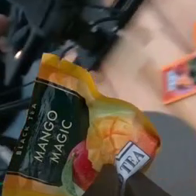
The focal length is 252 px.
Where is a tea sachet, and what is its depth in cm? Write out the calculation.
Position in the image: (78, 143)
Edges: (24, 125), (148, 163)
Apparent size = sqrt((148 - 24)^2 + (163 - 125)^2) = 130 px
Physical size ≈ 5.7 cm
Depth = focal length * physical size / apparent size = 252 * 5.7 / 130 = 11.0 cm
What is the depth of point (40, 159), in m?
0.11
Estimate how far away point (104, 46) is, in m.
0.54
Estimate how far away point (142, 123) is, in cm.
11.0
